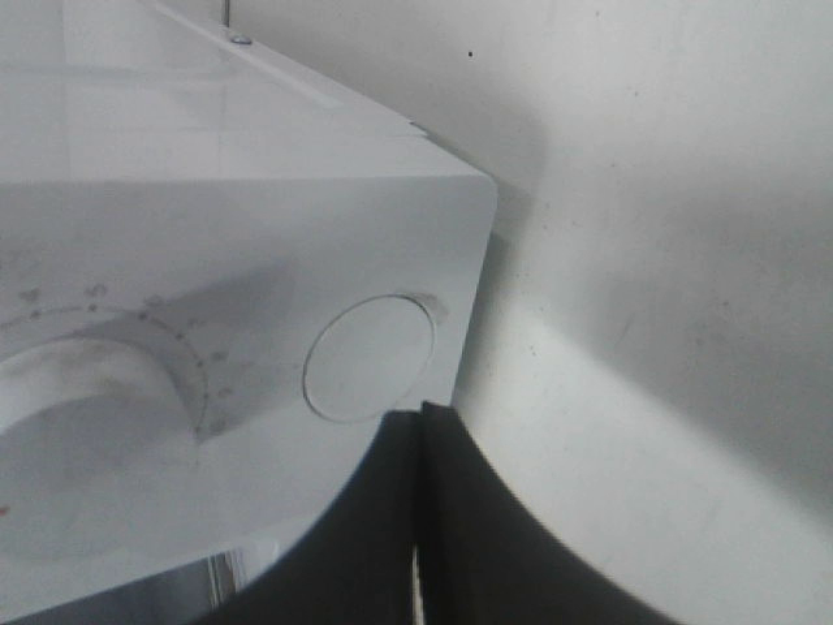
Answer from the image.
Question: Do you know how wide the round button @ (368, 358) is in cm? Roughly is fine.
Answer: Close to 3 cm.

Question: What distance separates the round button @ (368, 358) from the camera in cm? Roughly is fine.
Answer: That's 15 cm.

